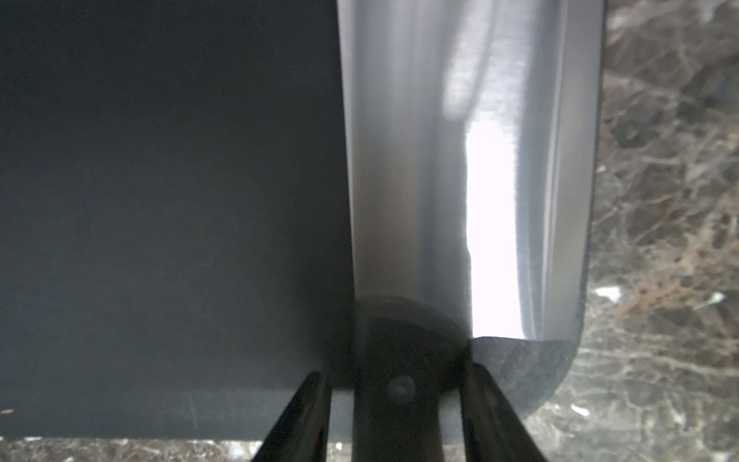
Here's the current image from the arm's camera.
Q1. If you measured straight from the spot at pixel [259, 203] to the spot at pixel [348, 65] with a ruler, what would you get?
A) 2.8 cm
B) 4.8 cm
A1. B) 4.8 cm

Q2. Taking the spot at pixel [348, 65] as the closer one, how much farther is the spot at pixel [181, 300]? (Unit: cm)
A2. 2.5 cm

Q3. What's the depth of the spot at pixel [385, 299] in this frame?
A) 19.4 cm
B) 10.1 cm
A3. B) 10.1 cm

